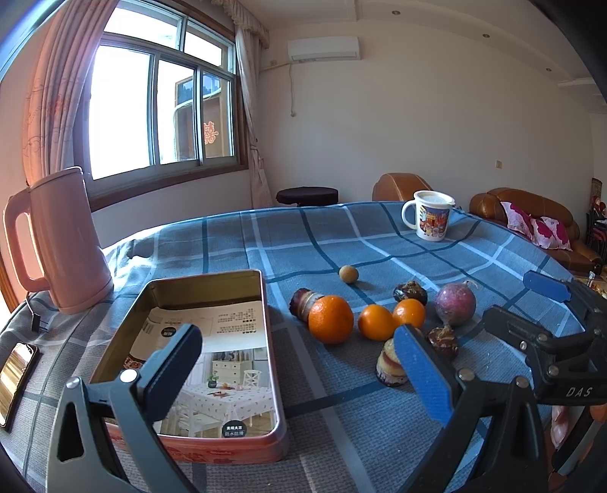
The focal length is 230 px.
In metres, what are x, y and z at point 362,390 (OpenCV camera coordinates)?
(0.054, 0.108, 0.164)

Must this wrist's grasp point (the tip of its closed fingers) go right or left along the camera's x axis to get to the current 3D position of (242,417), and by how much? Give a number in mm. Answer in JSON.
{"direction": "left", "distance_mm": 41}

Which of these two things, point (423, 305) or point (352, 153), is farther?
point (352, 153)

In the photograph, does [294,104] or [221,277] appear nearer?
[221,277]

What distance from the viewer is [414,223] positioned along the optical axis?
0.51 m

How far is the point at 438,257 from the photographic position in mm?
388

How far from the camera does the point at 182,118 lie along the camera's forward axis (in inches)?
55.28

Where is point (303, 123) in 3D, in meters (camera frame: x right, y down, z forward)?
(0.077, -1.516, 2.267)

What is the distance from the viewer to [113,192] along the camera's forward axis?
887 mm

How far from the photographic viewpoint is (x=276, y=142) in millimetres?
2425

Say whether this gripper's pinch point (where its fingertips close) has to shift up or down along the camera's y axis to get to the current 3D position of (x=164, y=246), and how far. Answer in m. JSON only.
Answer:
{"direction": "up", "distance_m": 0.060}

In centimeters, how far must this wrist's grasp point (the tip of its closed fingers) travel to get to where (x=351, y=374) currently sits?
9.5

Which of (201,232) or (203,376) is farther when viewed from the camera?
(201,232)

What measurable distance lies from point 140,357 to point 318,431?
185 mm

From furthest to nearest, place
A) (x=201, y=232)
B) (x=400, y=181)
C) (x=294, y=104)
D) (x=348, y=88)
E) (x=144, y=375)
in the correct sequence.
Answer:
(x=294, y=104)
(x=348, y=88)
(x=400, y=181)
(x=201, y=232)
(x=144, y=375)

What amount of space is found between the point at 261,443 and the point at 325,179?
261.2 centimetres

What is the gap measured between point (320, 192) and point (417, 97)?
158.7 cm

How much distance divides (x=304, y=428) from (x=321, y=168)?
2.59m

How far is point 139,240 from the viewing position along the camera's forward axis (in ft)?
1.32

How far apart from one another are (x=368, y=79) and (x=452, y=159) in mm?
1273

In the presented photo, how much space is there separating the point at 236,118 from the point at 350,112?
1.20 meters

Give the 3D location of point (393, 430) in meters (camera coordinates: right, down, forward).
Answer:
(0.071, 0.124, 0.124)

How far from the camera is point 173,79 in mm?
1167

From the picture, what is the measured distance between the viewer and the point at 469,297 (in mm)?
197

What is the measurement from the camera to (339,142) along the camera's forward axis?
226.9 centimetres

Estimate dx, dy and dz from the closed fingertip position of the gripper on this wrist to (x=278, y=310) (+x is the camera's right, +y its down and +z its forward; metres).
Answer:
(-0.021, 0.026, 0.143)

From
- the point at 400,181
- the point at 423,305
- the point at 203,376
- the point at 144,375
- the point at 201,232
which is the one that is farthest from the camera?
the point at 400,181
